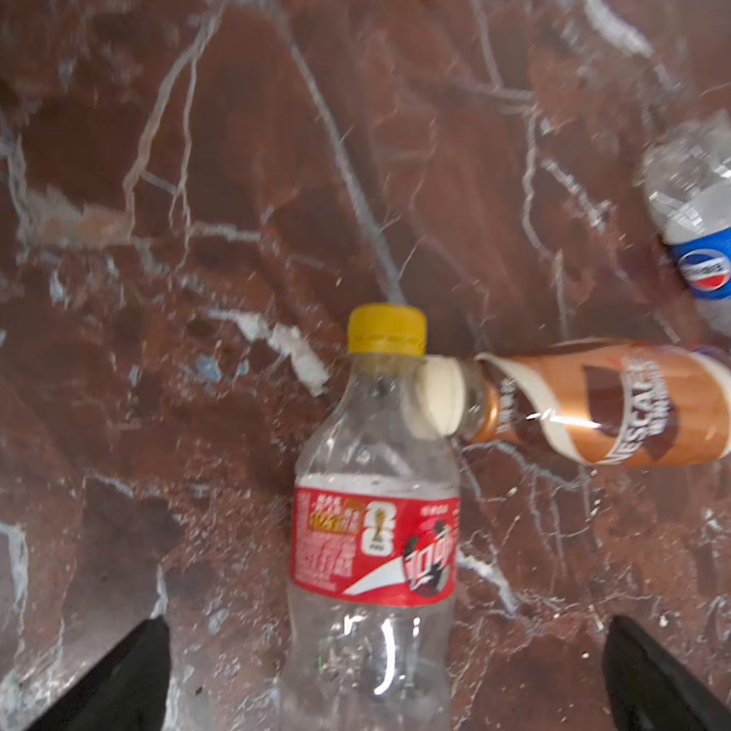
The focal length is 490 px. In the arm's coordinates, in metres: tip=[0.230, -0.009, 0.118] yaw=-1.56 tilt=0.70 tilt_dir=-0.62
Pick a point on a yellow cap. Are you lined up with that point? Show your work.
Yellow cap: pixel (384, 326)
Going straight down, the gripper lands at: (256, 531)
Offset right in the picture ~ 0.035 m
Offset up in the picture ~ 0.073 m
Picture right, in the arm's axes = (cos(yaw), sin(yaw)) = (cos(-1.56), sin(-1.56)) = (0.011, -1.000)
Picture up, in the arm's axes = (-sin(yaw), cos(yaw)) = (1.000, 0.011)
Move = offset right * picture right + offset up * picture up = 0.035 * (0.011, -1.000) + 0.073 * (1.000, 0.011) = (0.073, -0.034) m
Target = tip + move = (0.230, -0.009) + (0.073, -0.034) = (0.303, -0.043) m
Length of the move = sqrt(0.073**2 + (-0.034)**2) = 0.081 m
Lined up (within 0.02 m)? 0.081 >= 0.02, so no
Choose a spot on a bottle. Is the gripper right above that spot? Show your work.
Bottle: pixel (375, 537)
Going straight down, the gripper lands at: (256, 531)
Offset right in the picture ~ 0.025 m
Offset up in the picture ~ 0.007 m
Picture right, in the arm's axes = (cos(yaw), sin(yaw)) = (cos(-1.56), sin(-1.56)) = (0.011, -1.000)
Picture up, in the arm's axes = (-sin(yaw), cos(yaw)) = (1.000, 0.011)
Move = offset right * picture right + offset up * picture up = 0.025 * (0.011, -1.000) + 0.007 * (1.000, 0.011) = (0.007, -0.025) m
Target = tip + move = (0.230, -0.009) + (0.007, -0.025) = (0.237, -0.034) m
Length of the move = sqrt(0.007**2 + (-0.025)**2) = 0.026 m
Lined up (within 0.02 m)? 0.026 >= 0.02, so no
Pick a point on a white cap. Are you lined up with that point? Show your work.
White cap: pixel (442, 375)
Going straight down, the gripper lands at: (256, 531)
Offset right in the picture ~ 0.067 m
Offset up in the picture ~ 0.058 m
Picture right, in the arm's axes = (cos(yaw), sin(yaw)) = (cos(-1.56), sin(-1.56)) = (0.011, -1.000)
Picture up, in the arm's axes = (-sin(yaw), cos(yaw)) = (1.000, 0.011)
Move = offset right * picture right + offset up * picture up = 0.067 * (0.011, -1.000) + 0.058 * (1.000, 0.011) = (0.059, -0.066) m
Target = tip + move = (0.230, -0.009) + (0.059, -0.066) = (0.289, -0.075) m
Length of the move = sqrt(0.059**2 + (-0.066)**2) = 0.089 m
Lined up (within 0.02 m)? 0.089 >= 0.02, so no
